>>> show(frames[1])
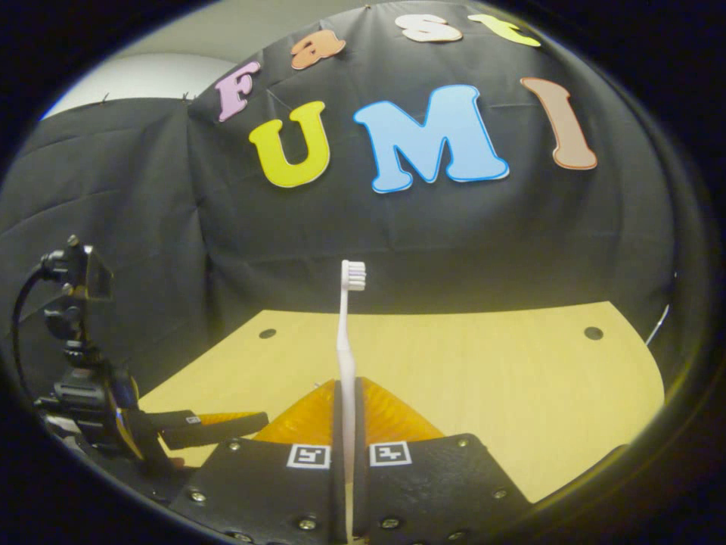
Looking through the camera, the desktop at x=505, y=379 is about thirteen inches away.
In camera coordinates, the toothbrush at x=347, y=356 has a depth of six inches.
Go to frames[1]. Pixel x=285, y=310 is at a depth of thirty-five inches.
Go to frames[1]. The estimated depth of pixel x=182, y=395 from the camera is fourteen inches.
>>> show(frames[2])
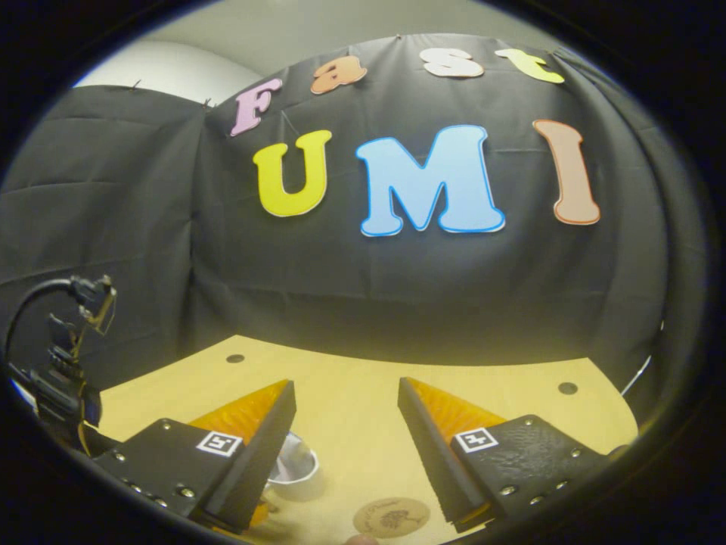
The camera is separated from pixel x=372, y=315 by twenty-five inches.
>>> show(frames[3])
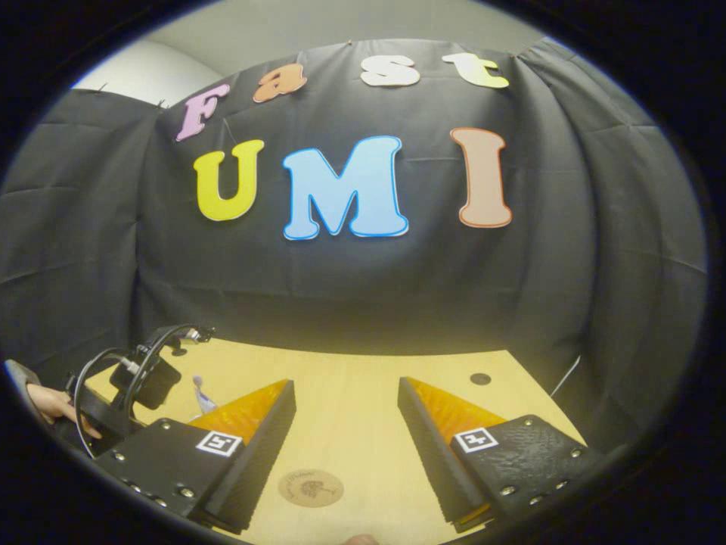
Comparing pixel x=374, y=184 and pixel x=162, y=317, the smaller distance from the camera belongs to pixel x=374, y=184.
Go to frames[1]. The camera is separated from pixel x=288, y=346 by twenty-two inches.
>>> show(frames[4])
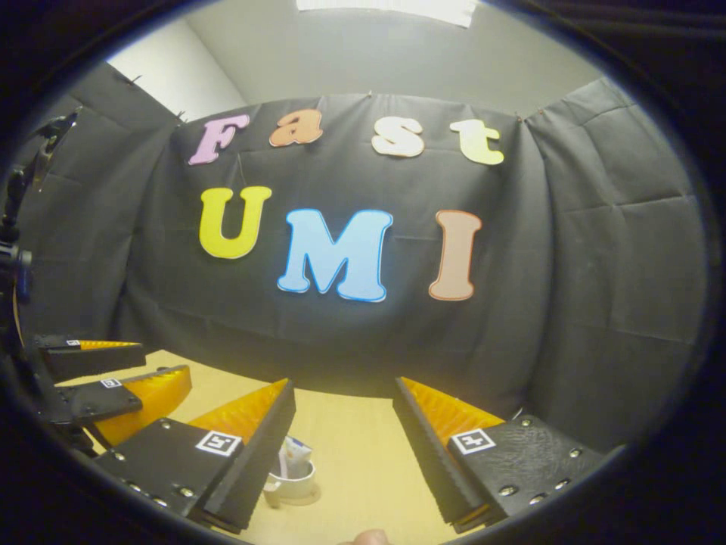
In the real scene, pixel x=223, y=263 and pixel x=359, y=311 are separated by twenty-one inches, point to point.
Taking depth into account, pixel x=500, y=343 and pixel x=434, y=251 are fifteen inches apart.
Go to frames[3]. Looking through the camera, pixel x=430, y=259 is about twenty-three inches away.
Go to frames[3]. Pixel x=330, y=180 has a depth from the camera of twenty-four inches.
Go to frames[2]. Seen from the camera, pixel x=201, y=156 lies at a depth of thirty-two inches.
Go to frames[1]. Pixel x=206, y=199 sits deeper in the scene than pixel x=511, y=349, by eighteen inches.
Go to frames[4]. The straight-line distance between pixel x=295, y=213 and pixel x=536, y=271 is thirty-three inches.
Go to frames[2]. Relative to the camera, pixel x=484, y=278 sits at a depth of twenty inches.
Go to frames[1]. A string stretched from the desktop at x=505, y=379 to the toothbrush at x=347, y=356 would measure fourteen inches.
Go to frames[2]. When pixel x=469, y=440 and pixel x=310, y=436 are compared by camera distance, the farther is pixel x=310, y=436.
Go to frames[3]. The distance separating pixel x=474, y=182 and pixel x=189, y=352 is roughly thirty-seven inches.
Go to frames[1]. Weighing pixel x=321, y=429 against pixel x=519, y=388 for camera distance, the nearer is pixel x=321, y=429.
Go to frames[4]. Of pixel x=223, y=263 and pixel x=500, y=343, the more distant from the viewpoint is pixel x=223, y=263.
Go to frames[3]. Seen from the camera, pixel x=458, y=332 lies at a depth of twenty-four inches.
